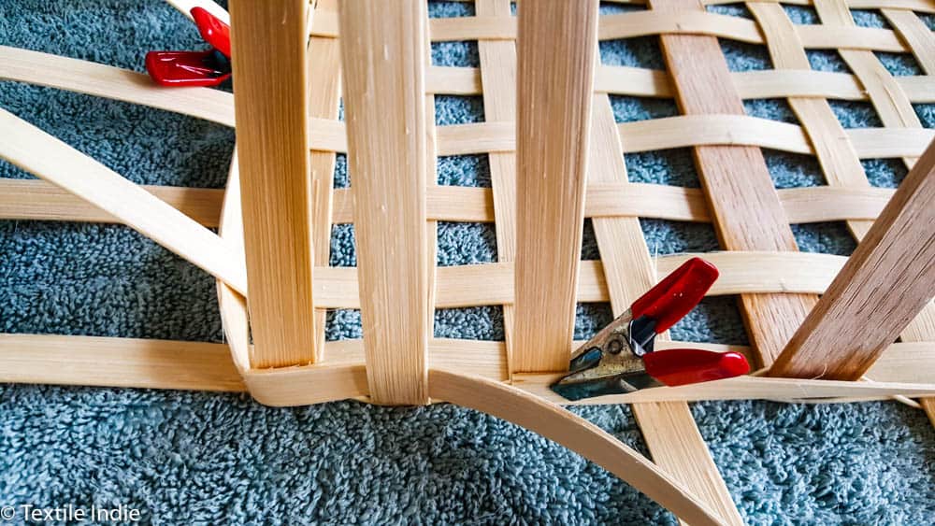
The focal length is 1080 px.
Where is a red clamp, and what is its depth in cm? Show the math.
Position in the image: (638, 336)
Endpoints: (561, 394), (716, 278)
Apparent size = sqrt((716 - 561)^2 + (394 - 278)^2) = 194 px
Actual size ≈ 5.6 cm
Depth = focal length * actual size / apparent size = 1080 * 5.6 / 194 = 31.2 cm
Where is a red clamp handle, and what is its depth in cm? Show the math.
Position in the image: (694, 365)
Endpoints: (643, 364), (749, 365)
Apparent size = sqrt((749 - 643)^2 + (365 - 364)^2) = 106 px
Actual size ≈ 2.9 cm
Depth = focal length * actual size / apparent size = 1080 * 2.9 / 106 = 29.5 cm
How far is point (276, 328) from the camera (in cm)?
31.9
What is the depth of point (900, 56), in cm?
47.0
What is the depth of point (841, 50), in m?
0.46
